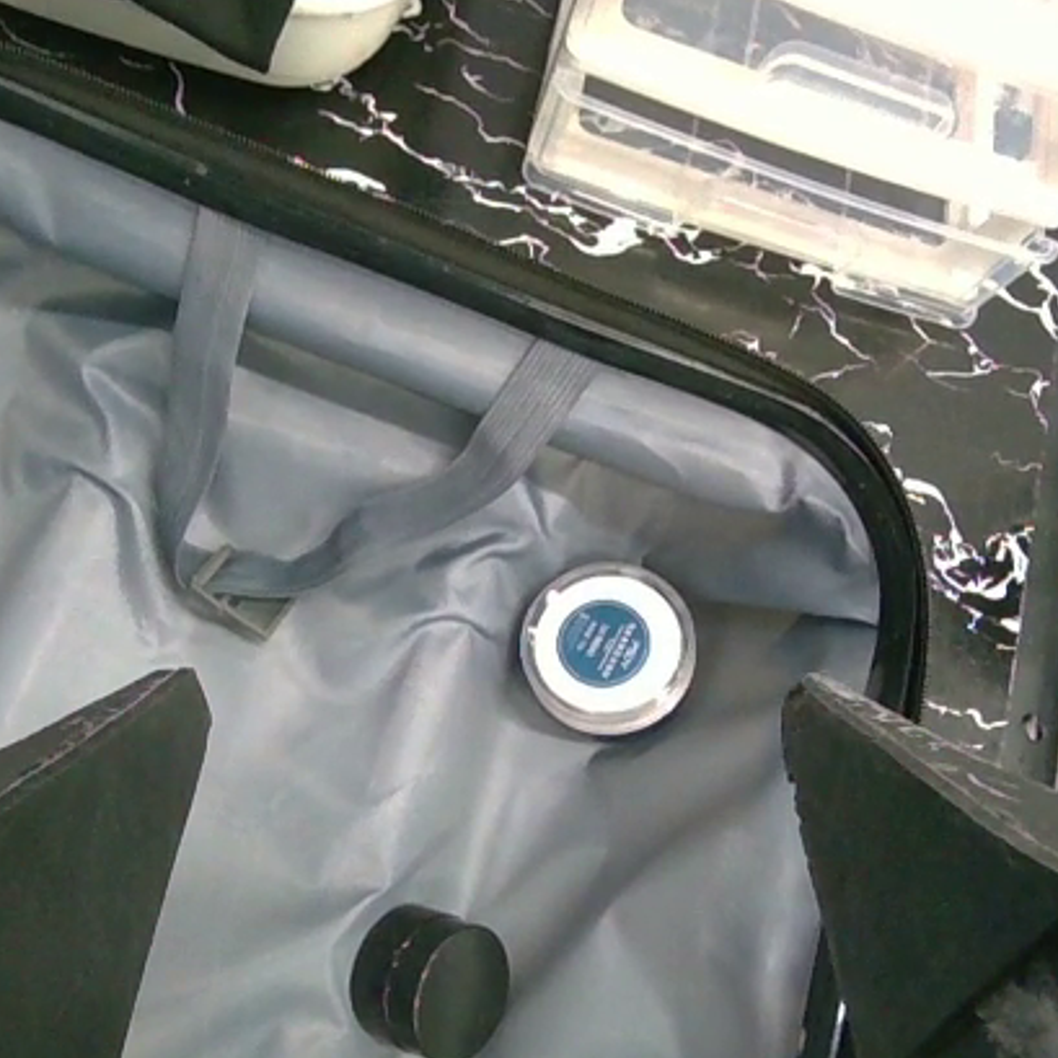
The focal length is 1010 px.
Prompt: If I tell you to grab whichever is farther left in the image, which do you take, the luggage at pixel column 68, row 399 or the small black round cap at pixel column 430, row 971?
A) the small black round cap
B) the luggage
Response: B) the luggage

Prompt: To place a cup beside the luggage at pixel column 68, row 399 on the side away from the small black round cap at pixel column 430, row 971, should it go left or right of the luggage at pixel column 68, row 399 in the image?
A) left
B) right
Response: A) left

